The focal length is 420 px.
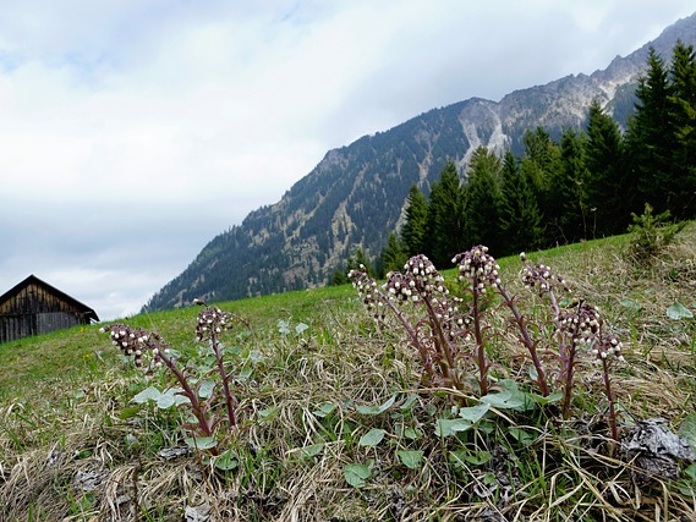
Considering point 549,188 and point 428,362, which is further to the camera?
point 549,188

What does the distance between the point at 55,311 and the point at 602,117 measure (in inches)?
1690

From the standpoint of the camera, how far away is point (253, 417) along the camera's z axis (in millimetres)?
2685

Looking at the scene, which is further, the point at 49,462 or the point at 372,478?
the point at 49,462

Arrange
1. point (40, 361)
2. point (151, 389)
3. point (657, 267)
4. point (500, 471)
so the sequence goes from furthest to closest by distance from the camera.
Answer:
1. point (40, 361)
2. point (657, 267)
3. point (151, 389)
4. point (500, 471)

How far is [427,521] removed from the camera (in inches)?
74.4

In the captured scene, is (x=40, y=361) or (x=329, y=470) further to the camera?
(x=40, y=361)

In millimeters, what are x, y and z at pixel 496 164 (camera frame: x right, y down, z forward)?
(18868, -12329, 54339)

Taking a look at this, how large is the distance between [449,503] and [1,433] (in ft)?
10.8

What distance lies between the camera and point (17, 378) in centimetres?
894

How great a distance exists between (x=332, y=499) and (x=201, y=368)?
1686 mm

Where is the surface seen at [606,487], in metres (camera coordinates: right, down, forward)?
(1.09, 0.96, 1.82)

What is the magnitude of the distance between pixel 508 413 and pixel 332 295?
476 inches

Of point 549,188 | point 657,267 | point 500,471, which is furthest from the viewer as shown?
point 549,188

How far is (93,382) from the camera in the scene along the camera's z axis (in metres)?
3.82

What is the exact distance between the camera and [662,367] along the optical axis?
9.27 ft

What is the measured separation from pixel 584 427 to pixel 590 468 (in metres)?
0.20

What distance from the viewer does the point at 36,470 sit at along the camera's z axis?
2.55 metres

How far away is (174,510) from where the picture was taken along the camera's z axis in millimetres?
2152

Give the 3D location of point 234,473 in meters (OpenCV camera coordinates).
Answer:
(-0.64, 1.20, 2.35)

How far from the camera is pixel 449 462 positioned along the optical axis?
212 centimetres

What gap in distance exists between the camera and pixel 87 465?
255 cm

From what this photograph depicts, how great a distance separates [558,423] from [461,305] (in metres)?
1.75
